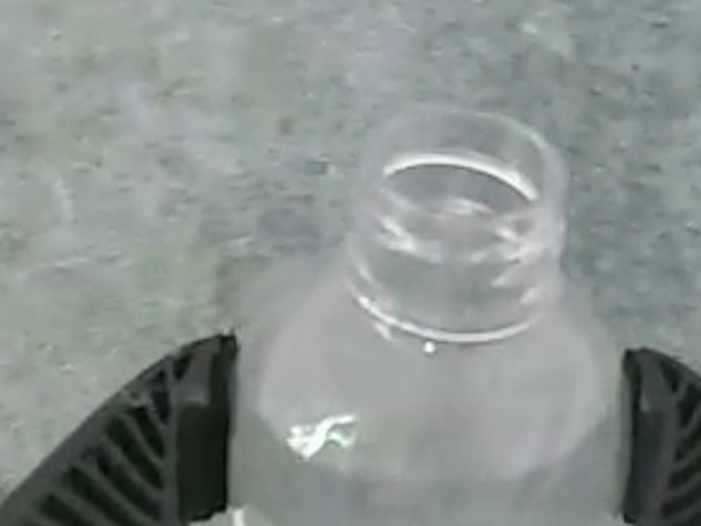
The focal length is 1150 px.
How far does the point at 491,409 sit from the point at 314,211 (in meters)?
0.122

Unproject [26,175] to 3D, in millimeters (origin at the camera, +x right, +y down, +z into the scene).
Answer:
(-66, -18, 245)

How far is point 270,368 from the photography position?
128mm

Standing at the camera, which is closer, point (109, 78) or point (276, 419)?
point (276, 419)

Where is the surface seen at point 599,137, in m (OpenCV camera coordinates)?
(0.053, -0.027, 0.240)

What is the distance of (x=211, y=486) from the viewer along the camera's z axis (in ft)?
0.410

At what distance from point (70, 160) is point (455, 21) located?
8.7 centimetres

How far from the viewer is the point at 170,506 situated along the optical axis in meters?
0.109

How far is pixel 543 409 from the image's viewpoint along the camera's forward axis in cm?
12.2

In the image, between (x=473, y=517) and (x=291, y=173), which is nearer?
(x=473, y=517)

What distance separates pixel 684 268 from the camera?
231 millimetres

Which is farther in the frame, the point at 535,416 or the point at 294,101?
the point at 294,101

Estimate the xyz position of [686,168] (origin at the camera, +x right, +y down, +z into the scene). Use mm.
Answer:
(70, -20, 237)

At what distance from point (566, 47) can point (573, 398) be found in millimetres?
140

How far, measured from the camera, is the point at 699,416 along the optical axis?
0.118 meters

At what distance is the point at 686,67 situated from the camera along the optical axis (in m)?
0.245

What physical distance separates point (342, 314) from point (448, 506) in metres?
0.023

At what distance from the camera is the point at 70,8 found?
0.257 meters

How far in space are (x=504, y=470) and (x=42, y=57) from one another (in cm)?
16.9

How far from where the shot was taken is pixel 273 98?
9.74 inches

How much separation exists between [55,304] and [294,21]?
78 mm
